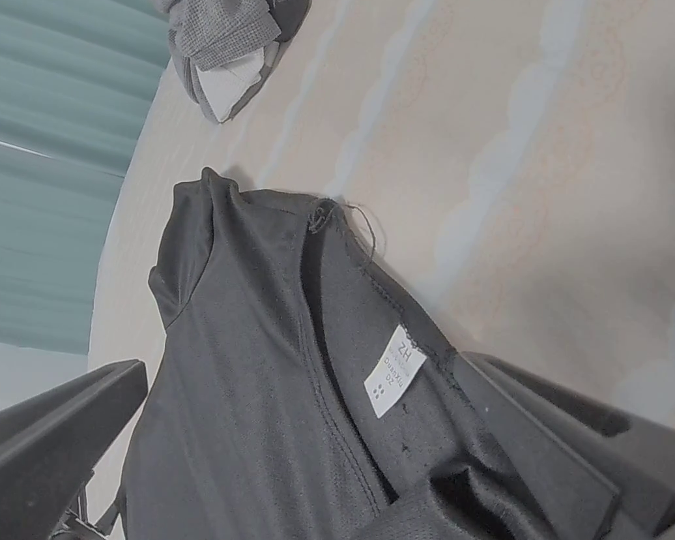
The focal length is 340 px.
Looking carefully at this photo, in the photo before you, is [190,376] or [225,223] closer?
[225,223]

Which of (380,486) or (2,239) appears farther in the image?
(2,239)

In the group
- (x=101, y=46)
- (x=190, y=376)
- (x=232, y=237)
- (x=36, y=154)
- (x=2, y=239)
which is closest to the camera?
(x=232, y=237)

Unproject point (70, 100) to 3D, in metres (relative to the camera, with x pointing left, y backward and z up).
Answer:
(1.190, -1.081, 0.707)

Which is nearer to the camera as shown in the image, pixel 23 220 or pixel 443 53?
pixel 443 53

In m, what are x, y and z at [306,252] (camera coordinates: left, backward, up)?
(0.016, -0.177, 0.009)

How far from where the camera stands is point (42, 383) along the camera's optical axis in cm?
187.9

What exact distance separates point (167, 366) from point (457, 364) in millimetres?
322

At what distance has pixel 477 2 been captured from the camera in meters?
0.114

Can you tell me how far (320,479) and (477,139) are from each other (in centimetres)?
16.2

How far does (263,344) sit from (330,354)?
0.176 ft

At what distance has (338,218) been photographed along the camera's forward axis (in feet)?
0.542

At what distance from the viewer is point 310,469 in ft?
0.521

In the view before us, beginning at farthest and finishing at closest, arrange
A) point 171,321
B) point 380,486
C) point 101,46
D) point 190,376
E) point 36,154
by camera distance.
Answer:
point 36,154
point 101,46
point 171,321
point 190,376
point 380,486

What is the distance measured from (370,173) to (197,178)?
28.6cm

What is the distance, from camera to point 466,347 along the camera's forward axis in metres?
0.116

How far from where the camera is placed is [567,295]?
0.305 ft

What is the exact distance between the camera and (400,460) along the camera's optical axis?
5.00 inches

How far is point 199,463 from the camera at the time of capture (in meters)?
0.250

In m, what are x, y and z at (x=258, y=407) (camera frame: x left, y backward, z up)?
(0.044, -0.193, -0.082)

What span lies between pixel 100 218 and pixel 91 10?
107.0 cm

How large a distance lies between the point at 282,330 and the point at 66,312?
249.5 centimetres

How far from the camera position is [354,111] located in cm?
17.0
